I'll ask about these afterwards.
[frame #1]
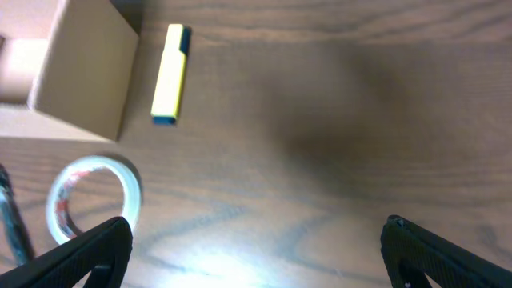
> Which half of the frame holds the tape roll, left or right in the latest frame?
left
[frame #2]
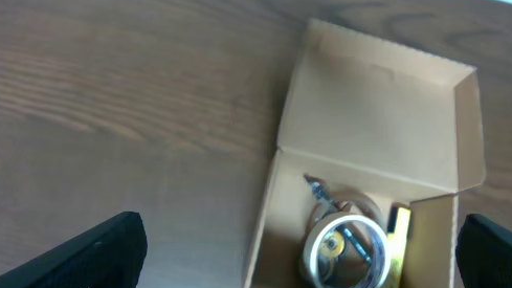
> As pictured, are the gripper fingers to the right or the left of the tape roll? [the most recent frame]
left
